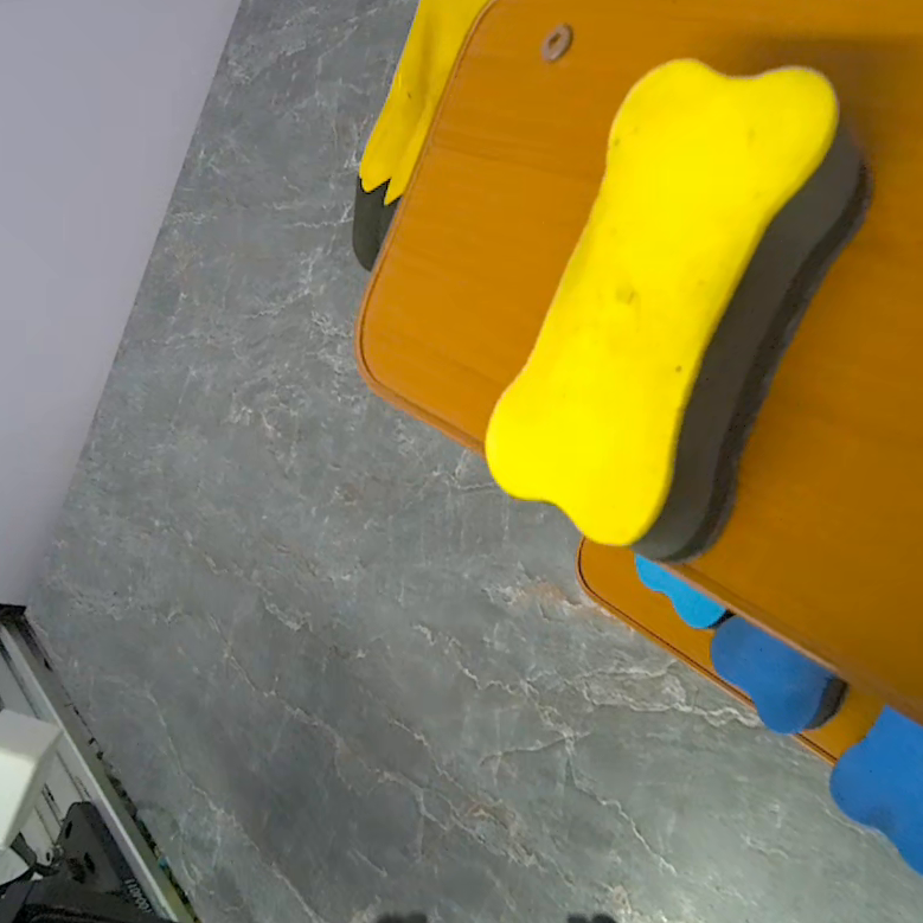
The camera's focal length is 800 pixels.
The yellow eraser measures 3.7 cm across.
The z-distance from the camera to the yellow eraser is 11.8 cm.
